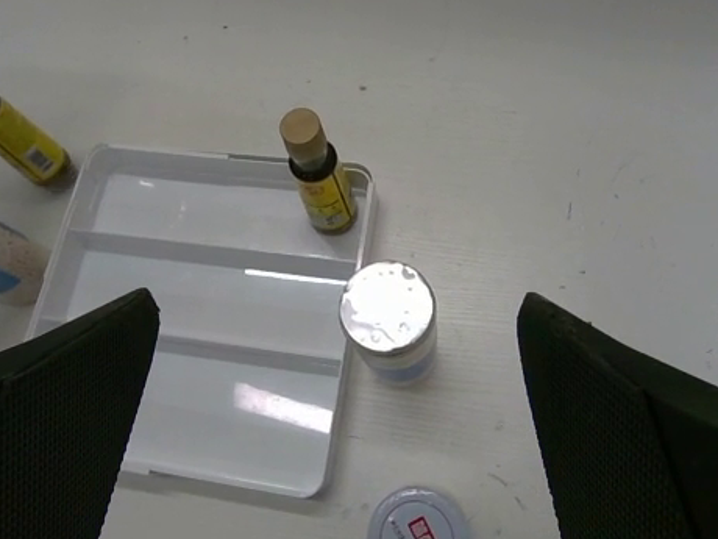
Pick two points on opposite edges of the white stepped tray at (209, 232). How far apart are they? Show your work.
True size ≈ 27.5 cm
Edges: (172, 473), (218, 155)
Apparent size = √((218 − 172)² + (473 − 155)²) = 321 px
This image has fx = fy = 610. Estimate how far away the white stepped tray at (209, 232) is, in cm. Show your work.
Depth = focal length × true size ÷ apparent size = 610 × 27.5 ÷ 321 = 52.3 cm
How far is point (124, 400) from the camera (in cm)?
13.0
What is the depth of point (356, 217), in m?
0.55
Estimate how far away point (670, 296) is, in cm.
49.3
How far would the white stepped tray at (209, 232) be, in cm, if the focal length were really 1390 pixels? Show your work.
Depth = focal length × true size ÷ apparent size = 1390 × 27.5 ÷ 321 = 119.1 cm
